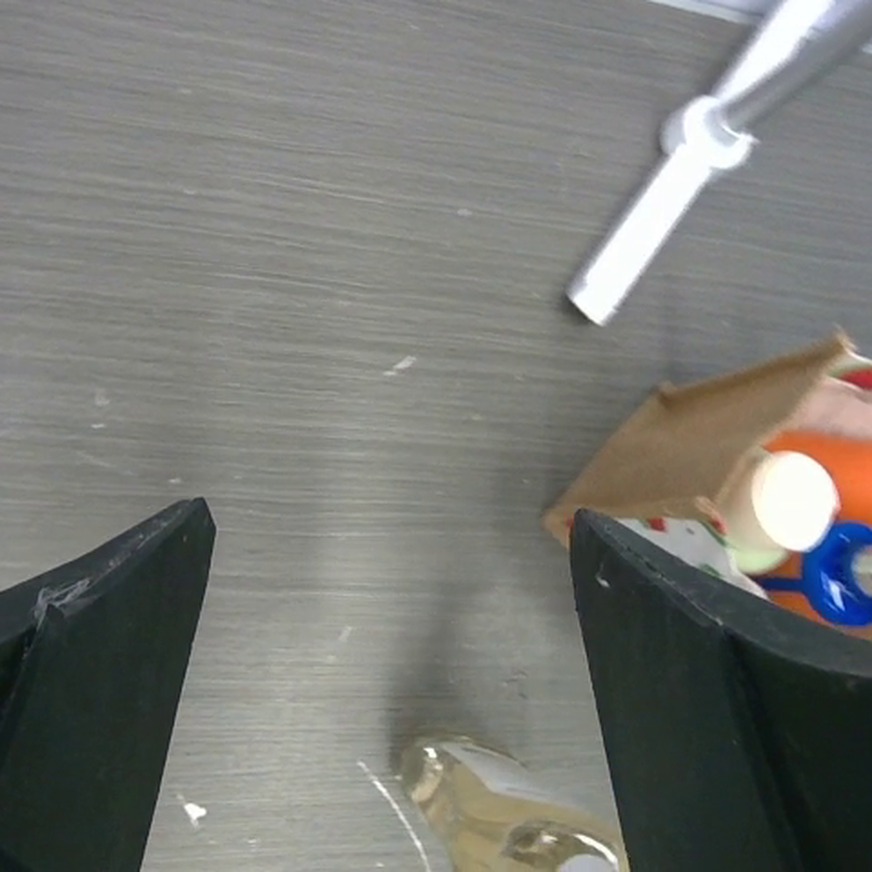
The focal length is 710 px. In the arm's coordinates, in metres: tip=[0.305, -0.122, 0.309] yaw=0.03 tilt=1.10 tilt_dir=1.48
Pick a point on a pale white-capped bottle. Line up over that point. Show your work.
Pale white-capped bottle: pixel (498, 818)
Where the gripper would land: (285, 564)
Offset right in the image: about 0.088 m
Offset up in the image: about -0.114 m
Image right, in the arm's axes = (cos(yaw), sin(yaw)) = (cos(0.03), sin(0.03)) = (1.000, 0.030)
Image up, in the arm's axes = (-sin(yaw), cos(yaw)) = (-0.030, 1.000)
Move = offset right * image right + offset up * image up = 0.088 * (1.000, 0.030) + (-0.114) * (-0.030, 1.000) = (0.091, -0.111) m
Target = tip + move = (0.305, -0.122) + (0.091, -0.111) = (0.396, -0.233) m
Distance to move = sqrt(0.091^2 + (-0.111)^2) = 0.144 m
Lined up to begin with (within 0.02 m)? 0.144 >= 0.02, so no
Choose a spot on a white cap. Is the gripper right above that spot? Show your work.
White cap: pixel (785, 500)
Where the gripper would land: (285, 564)
Offset right in the image: about 0.223 m
Offset up in the image: about 0.027 m
Image right, in the arm's axes = (cos(yaw), sin(yaw)) = (cos(0.03), sin(0.03)) = (1.000, 0.030)
Image up, in the arm's axes = (-sin(yaw), cos(yaw)) = (-0.030, 1.000)
Move = offset right * image right + offset up * image up = 0.223 * (1.000, 0.030) + 0.027 * (-0.030, 1.000) = (0.222, 0.034) m
Target = tip + move = (0.305, -0.122) + (0.222, 0.034) = (0.527, -0.088) m
Distance to move = sqrt(0.222^2 + 0.034^2) = 0.225 m
Lined up (within 0.02 m)? 0.225 >= 0.02, so no
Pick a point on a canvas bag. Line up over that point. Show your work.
Canvas bag: pixel (663, 471)
Where the gripper would land: (285, 564)
Offset right in the image: about 0.200 m
Offset up in the image: about 0.050 m
Image right, in the arm's axes = (cos(yaw), sin(yaw)) = (cos(0.03), sin(0.03)) = (1.000, 0.030)
Image up, in the arm's axes = (-sin(yaw), cos(yaw)) = (-0.030, 1.000)
Move = offset right * image right + offset up * image up = 0.200 * (1.000, 0.030) + 0.050 * (-0.030, 1.000) = (0.199, 0.056) m
Target = tip + move = (0.305, -0.122) + (0.199, 0.056) = (0.504, -0.066) m
Distance to move = sqrt(0.199^2 + 0.056^2) = 0.207 m
Lined up to begin with (within 0.02 m)? 0.207 >= 0.02, so no
